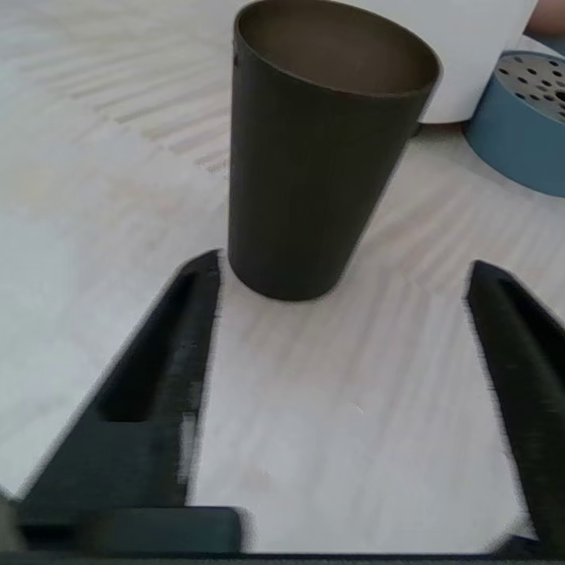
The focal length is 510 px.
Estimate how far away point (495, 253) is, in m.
0.316
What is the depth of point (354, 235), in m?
0.238
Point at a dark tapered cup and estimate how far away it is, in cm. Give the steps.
Location: (337, 73)
Opposite edges: (231, 147), (401, 153)
Size in pixels = sqrt((401 - 231)^2 + (153 - 147)^2) = 170 px
Physical size: about 6.9 cm
Depth = focal length * physical size / size in pixels = 510 * 6.9 / 170 = 20.7 cm
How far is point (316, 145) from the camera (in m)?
0.188
